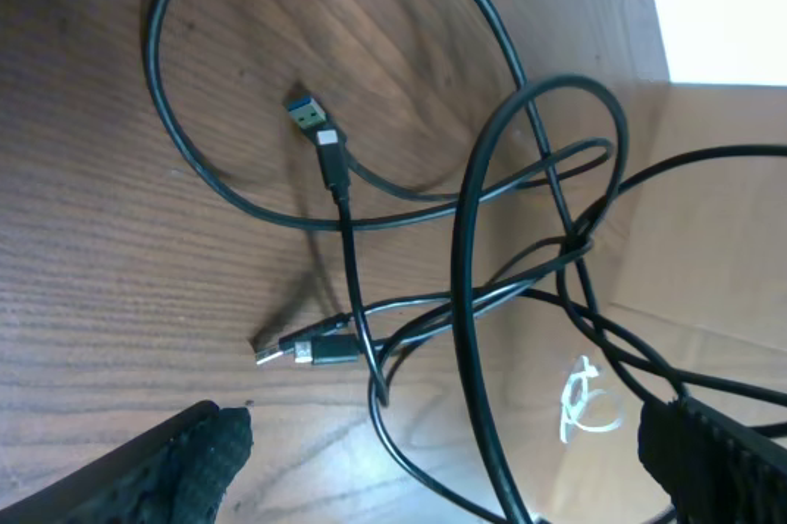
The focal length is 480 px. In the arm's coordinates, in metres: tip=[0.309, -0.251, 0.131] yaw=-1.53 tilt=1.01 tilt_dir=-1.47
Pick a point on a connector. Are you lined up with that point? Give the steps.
Connector: at (310, 115)
Spot straight below the gripper: (102, 267)
Gap right in the picture: about 0.091 m
Gap up in the picture: about 0.043 m
Picture right, in the arm's axes = (cos(yaw), sin(yaw)) = (cos(-1.53), sin(-1.53)) = (0.041, -0.999)
Picture up, in the arm's axes = (-sin(yaw), cos(yaw)) = (0.999, 0.041)
Move = gap right * picture right + gap up * picture up = 0.091 * (0.041, -0.999) + 0.043 * (0.999, 0.041) = (0.047, -0.089) m
New position = tip + move = (0.309, -0.251) + (0.047, -0.089) = (0.356, -0.340) m
Distance to move = sqrt(0.047^2 + (-0.089)^2) = 0.101 m
Lined up (within 0.02 m)? 0.101 >= 0.02, so no
